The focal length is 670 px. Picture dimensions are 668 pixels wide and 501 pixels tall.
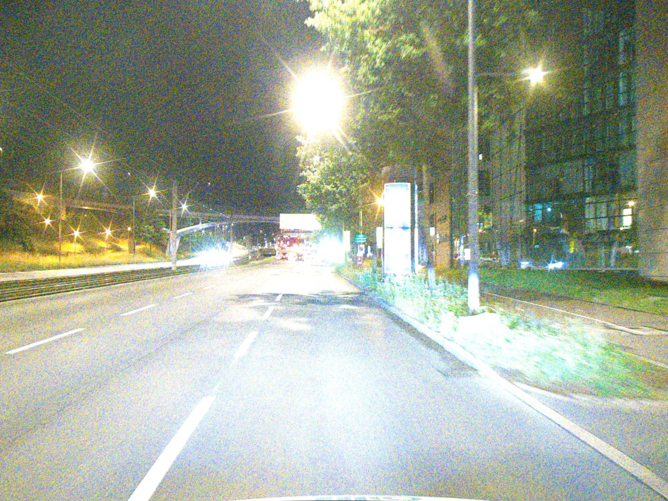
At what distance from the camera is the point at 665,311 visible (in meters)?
15.8

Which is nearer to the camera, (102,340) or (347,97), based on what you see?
(102,340)

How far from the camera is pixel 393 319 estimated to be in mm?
15995

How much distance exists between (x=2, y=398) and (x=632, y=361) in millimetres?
7489

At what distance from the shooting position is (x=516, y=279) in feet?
94.2

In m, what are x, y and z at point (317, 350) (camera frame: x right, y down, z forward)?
(-0.26, 1.50, 10.61)

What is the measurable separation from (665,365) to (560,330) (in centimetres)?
162

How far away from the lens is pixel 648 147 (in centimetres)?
2680

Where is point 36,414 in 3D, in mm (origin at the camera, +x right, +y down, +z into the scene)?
(-2719, 1429, 6178)

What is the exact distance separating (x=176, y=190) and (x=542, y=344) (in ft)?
162

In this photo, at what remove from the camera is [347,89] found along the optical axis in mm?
18003

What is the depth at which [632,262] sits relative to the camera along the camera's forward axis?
108 ft

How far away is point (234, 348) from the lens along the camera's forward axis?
33.9 feet

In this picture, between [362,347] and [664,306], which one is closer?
[362,347]

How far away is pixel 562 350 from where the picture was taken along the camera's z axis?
8.49m

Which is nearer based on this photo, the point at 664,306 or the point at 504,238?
the point at 664,306

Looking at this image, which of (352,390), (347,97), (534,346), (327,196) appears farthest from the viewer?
(327,196)

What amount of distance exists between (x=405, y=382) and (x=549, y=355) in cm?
206

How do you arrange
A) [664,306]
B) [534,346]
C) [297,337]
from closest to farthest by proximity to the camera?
[534,346] < [297,337] < [664,306]

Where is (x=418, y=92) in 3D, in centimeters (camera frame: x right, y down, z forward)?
(233, -416, 1854)

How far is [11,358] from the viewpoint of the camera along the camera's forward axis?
9057mm

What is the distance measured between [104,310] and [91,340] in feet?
17.7

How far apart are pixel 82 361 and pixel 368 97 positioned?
40.3ft
